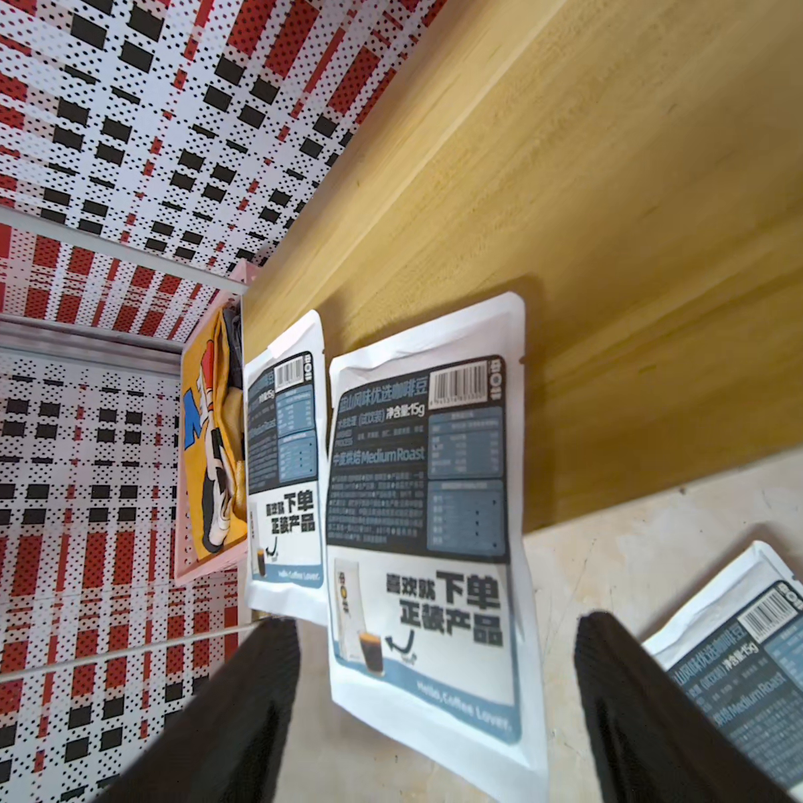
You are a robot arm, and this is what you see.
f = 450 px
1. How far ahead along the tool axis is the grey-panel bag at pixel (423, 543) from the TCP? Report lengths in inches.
1.8
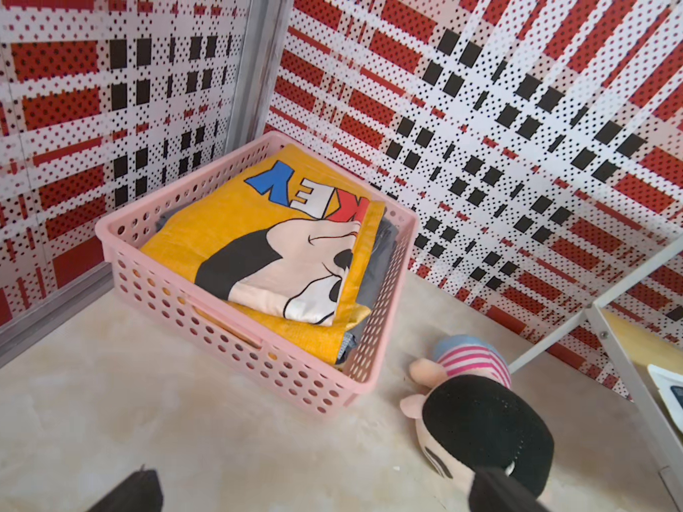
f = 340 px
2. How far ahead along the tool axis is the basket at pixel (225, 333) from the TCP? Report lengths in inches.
7.1
